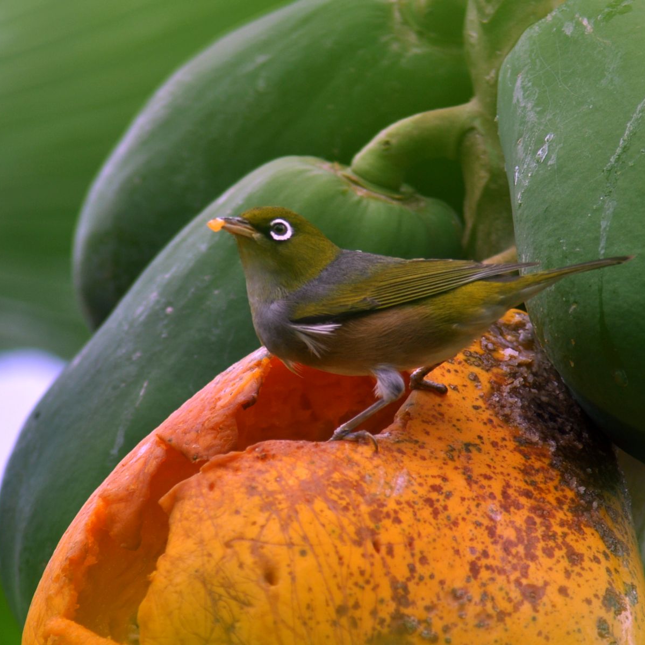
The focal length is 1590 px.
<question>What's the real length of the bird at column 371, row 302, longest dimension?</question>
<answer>It's about 0.104 m long.</answer>
